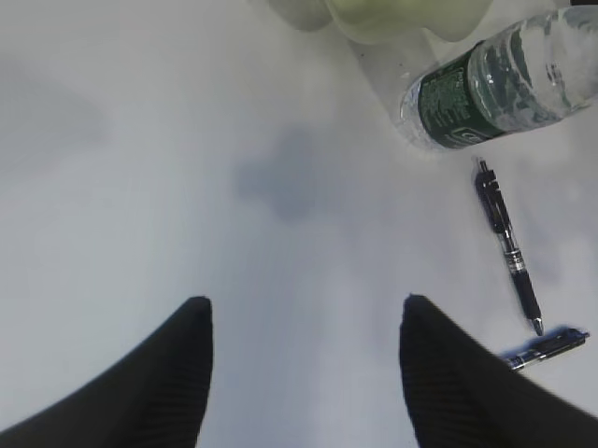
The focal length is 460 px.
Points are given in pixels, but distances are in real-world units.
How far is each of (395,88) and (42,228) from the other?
25.5 centimetres

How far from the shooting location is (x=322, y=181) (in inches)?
12.71

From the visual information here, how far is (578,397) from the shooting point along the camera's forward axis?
0.389m

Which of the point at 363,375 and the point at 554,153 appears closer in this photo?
the point at 363,375

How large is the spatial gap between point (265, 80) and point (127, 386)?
26.4cm

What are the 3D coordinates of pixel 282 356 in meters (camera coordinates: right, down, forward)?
(-0.011, 0.098, 0.306)

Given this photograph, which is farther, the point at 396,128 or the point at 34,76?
the point at 396,128

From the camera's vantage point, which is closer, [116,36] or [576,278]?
[116,36]

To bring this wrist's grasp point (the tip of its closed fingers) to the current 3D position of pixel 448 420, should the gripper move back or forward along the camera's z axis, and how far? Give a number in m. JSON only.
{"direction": "back", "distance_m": 0.033}

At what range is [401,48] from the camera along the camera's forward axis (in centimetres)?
35.1

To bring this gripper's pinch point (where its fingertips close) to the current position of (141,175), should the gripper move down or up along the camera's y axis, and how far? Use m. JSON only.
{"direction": "up", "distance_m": 0.053}

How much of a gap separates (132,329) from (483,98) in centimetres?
24.7

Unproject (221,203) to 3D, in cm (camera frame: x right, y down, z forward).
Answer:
(-5.0, -0.4, 29.9)

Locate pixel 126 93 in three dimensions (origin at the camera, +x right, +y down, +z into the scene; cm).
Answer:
(-10.6, -7.1, 28.4)

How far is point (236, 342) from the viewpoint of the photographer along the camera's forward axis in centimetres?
29.6

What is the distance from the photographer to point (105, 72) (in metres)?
0.281

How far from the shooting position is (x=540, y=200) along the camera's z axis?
38.6cm

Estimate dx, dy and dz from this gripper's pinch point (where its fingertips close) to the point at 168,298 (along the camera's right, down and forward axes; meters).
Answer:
(-0.083, 0.023, 0.164)

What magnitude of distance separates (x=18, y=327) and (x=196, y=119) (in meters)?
0.158

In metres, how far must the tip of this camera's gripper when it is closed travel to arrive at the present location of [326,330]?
0.204

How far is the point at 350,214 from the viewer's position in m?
0.328

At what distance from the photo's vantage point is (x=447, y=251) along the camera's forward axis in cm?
35.3

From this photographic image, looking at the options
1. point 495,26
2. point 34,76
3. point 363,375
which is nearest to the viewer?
point 34,76

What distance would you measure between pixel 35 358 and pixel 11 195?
0.304 ft

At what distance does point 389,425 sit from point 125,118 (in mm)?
274

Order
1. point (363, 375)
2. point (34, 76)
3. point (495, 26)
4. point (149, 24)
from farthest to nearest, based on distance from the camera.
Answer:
point (495, 26), point (363, 375), point (149, 24), point (34, 76)

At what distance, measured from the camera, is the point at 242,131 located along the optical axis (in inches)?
12.06
